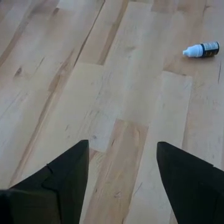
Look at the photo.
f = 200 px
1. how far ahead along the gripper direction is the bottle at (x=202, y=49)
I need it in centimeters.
20.3
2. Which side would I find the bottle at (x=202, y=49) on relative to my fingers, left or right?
right
